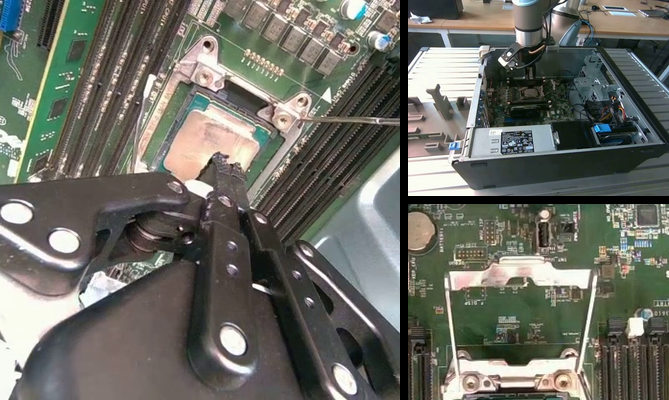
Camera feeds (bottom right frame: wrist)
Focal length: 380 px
1. Camera distance of the green motherboard at <655, 272>? Use millimeters.
209
2. How far apart are the cpu cover at <516, 274> and the green motherboard at <655, 272> in real space, point to point? Use millimeters.
75
3. Please tell me the depth of the cpu cover at <516, 274> as seen from the camera. Use millimeters.
193
4. 100 mm: is the spot at pixel <510, 397> farther than that from the camera? Return a boolean.
True
5. How far is the spot at pixel <621, 224> from me, looking through this camera? Use millimeters.
210
6. How far from the camera would you say the spot at pixel <554, 312> is? Use millimeters.
201
7. How far apart are the spot at pixel <584, 389> and the spot at pixel <584, 330> in real space, point to point? Use millimeters.
30
